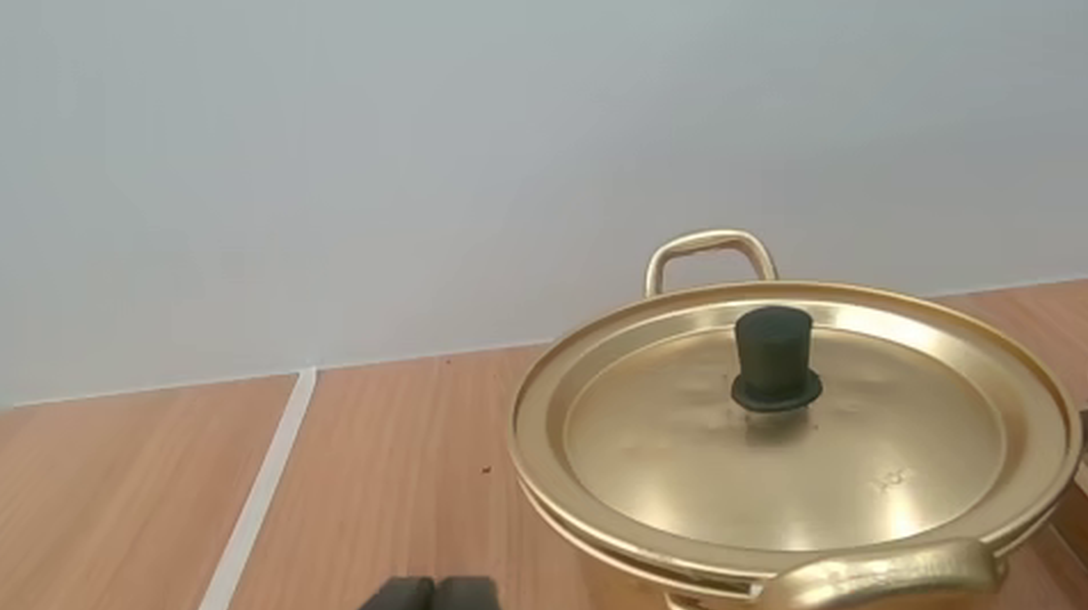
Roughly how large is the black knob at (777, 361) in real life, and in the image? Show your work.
True size: about 3.2 cm
Endpoints: (777, 307), (777, 412)
Size in the image = 412 - 307 = 105 px
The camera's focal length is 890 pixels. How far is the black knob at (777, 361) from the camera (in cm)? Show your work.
Distance = focal length * true size / size in the image = 890 * 3.2 / 105 = 27.1 cm
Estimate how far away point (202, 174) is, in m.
0.449
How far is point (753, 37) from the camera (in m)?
0.416
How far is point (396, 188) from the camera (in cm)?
45.5
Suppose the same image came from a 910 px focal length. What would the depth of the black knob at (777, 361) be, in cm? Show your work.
Distance = focal length * true size / size in the image = 910 * 3.2 / 105 = 27.7 cm
